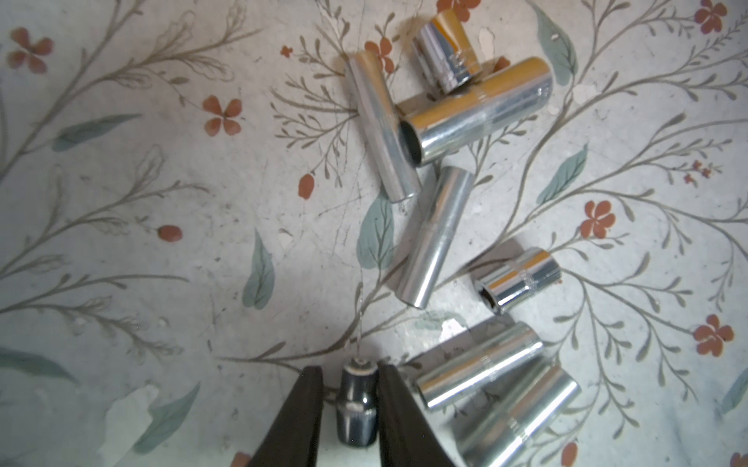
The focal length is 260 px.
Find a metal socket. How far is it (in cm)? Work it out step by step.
Location: (427, 257)
Edges: (409, 304), (460, 168)
Size in pixels = √((460 - 409)² + (304 - 168)²) = 145 px
Real size ≈ 5.0 cm
Depth = focal length · real size / size in pixels = 260 · 5.0 / 145 = 9.0 cm
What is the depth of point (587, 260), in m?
0.103
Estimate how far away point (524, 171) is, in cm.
9.9
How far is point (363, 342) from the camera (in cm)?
9.7
